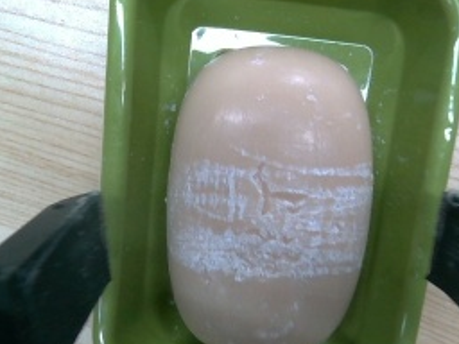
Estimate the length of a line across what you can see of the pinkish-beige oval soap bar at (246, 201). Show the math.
Real size: about 4.7 cm
Edge pixels: (169, 196), (369, 210)
Size in the image = sqrt((369 - 169)^2 + (210 - 196)^2) = 200 px
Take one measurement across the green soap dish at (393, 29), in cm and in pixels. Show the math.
Real size: about 7.8 cm
Edge pixels: (102, 184), (439, 201)
Size in the image = sqrt((439 - 102)^2 + (201 - 184)^2) = 337 px
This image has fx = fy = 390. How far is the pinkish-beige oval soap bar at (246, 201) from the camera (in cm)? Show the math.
Depth = focal length * real size / size in the image = 390 * 4.7 / 200 = 9.2 cm
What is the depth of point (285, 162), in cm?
8.7
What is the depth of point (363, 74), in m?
0.11
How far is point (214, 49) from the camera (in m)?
0.11
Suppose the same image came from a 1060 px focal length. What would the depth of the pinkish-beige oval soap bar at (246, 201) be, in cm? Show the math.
Depth = focal length * real size / size in the image = 1060 * 4.7 / 200 = 24.9 cm
